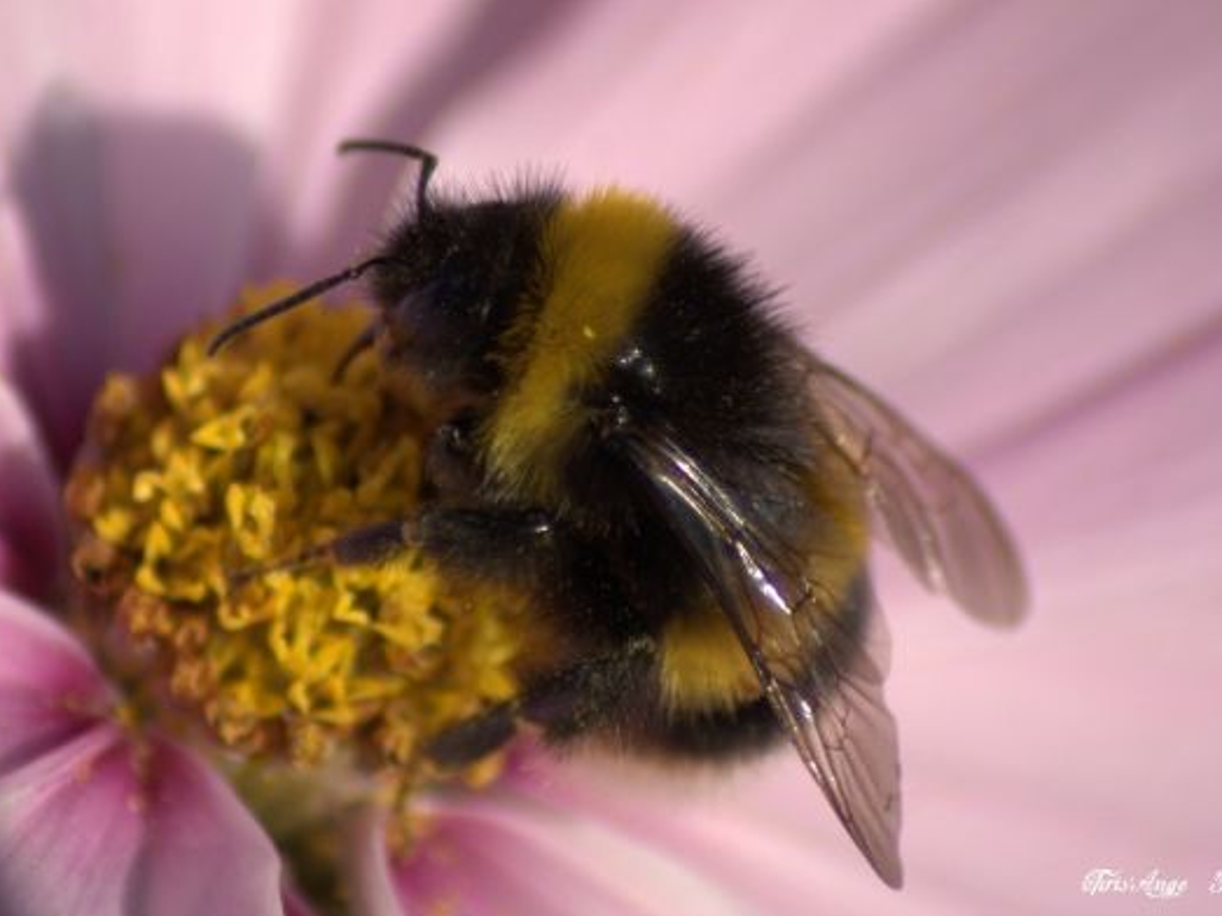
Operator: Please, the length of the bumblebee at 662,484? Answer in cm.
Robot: 1.8 cm.
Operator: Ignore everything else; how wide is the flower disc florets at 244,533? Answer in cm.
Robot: 1.0 cm.
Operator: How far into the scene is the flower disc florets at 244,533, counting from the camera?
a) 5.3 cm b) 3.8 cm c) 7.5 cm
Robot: c
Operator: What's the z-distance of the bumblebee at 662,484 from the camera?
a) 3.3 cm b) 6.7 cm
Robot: b
